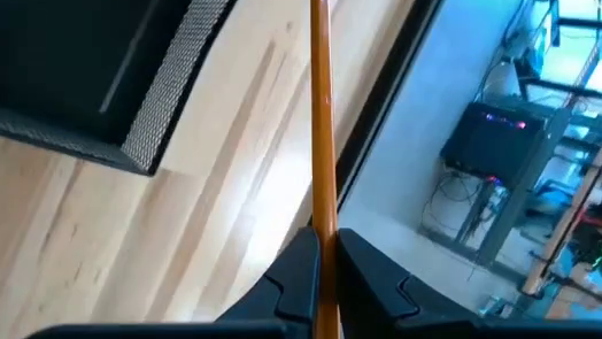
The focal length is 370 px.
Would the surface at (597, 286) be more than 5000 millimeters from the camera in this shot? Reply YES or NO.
NO
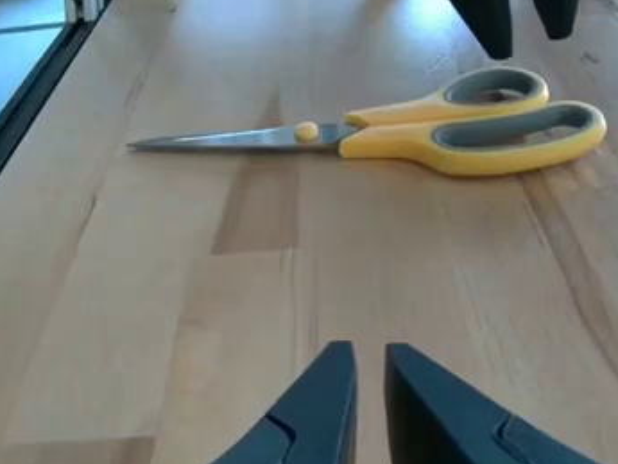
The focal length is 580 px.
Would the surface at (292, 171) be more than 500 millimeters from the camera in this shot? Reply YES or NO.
NO
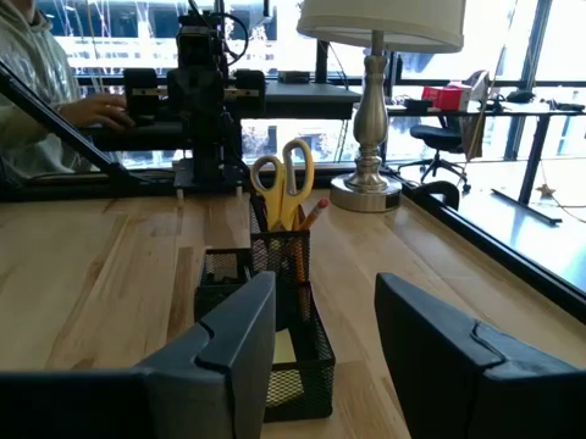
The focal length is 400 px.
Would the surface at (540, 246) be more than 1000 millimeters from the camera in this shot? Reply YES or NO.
YES
